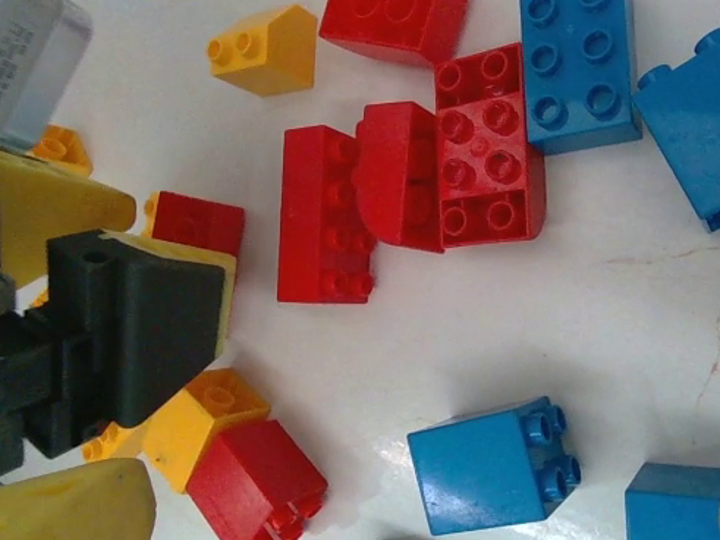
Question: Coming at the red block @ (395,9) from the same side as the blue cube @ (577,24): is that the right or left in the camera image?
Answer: Right

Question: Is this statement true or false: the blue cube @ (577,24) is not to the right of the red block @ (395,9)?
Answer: False

